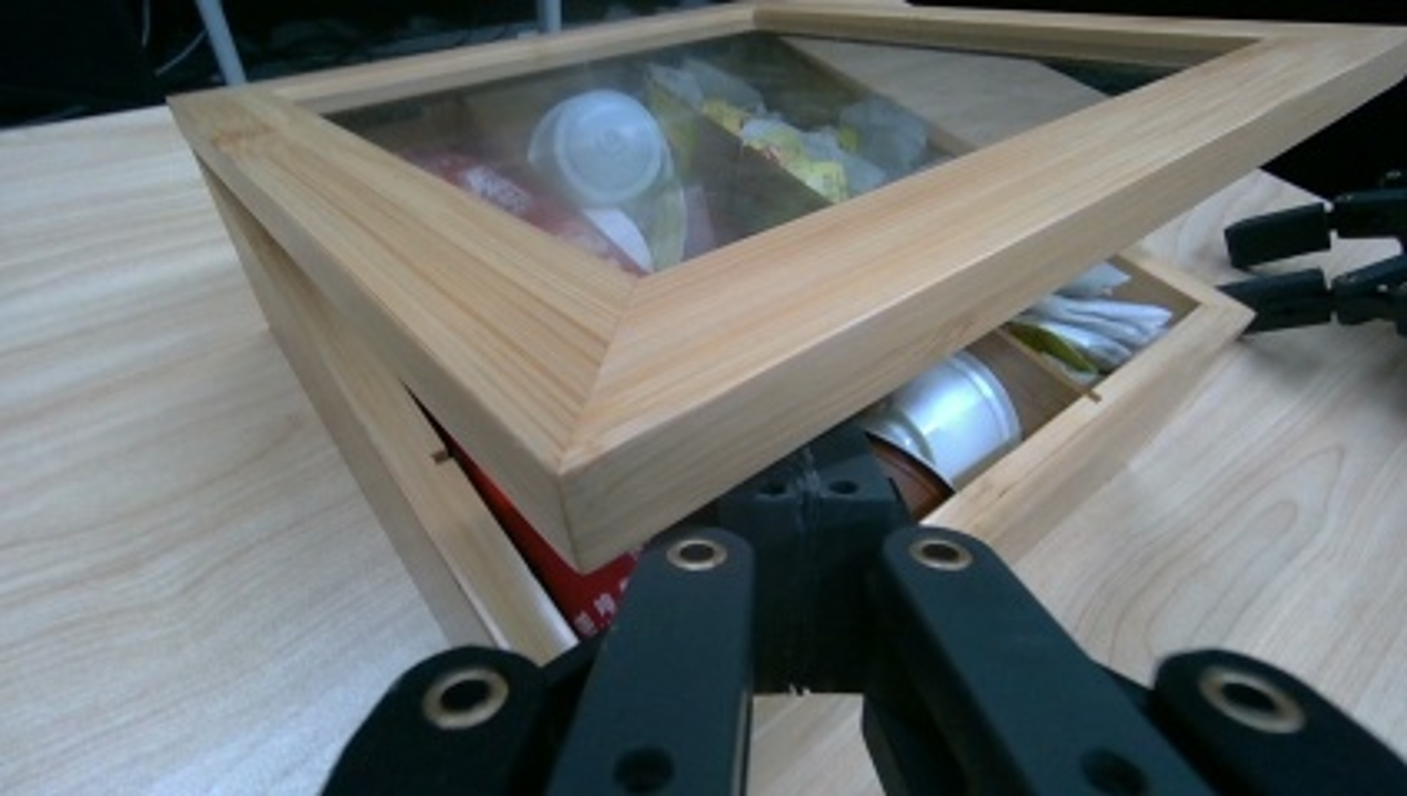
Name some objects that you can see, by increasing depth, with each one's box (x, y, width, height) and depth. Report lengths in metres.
- red packet: [445, 434, 192, 203]; 0.132 m
- yellow packet: [1009, 322, 89, 53]; 0.202 m

